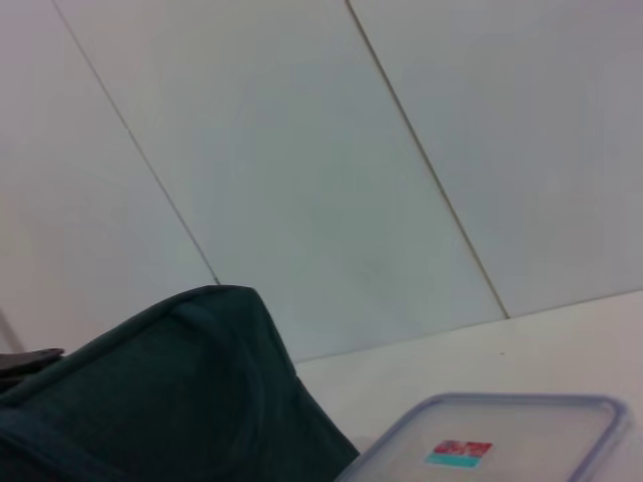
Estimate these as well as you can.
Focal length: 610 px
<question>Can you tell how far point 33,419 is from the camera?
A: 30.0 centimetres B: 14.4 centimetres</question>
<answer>A</answer>
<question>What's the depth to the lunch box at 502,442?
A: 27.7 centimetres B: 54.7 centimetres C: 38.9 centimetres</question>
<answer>C</answer>
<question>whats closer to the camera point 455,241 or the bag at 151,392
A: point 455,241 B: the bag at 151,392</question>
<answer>B</answer>
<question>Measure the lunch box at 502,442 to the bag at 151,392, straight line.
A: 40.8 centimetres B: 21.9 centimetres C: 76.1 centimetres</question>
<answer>B</answer>
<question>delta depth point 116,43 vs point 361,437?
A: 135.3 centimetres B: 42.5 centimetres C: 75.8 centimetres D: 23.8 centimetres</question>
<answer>D</answer>
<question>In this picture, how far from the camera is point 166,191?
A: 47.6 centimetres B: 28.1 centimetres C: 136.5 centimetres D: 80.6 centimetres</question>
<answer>D</answer>
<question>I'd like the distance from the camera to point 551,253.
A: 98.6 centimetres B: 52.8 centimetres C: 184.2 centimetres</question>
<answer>B</answer>
